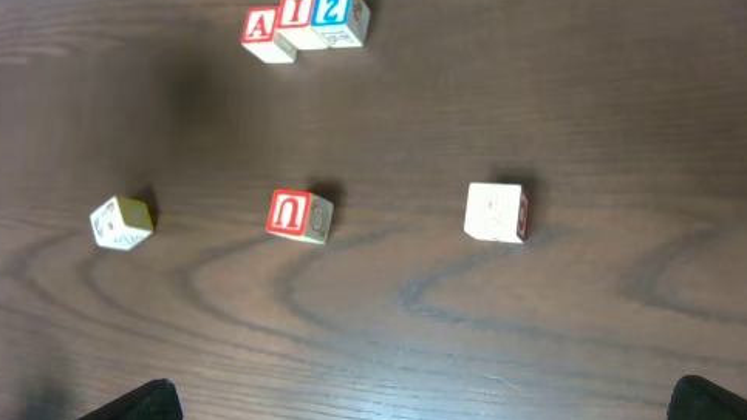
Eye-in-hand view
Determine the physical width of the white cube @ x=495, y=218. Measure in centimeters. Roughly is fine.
4
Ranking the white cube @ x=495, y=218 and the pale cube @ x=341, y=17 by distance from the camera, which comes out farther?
pale cube
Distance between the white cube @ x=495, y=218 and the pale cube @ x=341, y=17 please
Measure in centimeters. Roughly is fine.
18
